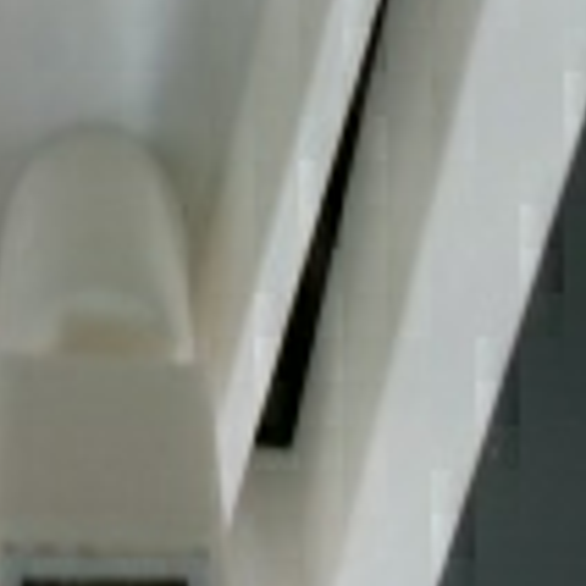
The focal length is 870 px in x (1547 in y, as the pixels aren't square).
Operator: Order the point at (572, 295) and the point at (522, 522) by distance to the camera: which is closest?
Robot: the point at (572, 295)
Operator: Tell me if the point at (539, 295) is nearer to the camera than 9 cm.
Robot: no
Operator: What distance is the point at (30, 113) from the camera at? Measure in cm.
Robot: 15.2 cm
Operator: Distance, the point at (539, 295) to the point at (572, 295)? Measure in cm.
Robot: 0.9 cm
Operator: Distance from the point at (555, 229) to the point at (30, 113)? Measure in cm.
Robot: 11.9 cm
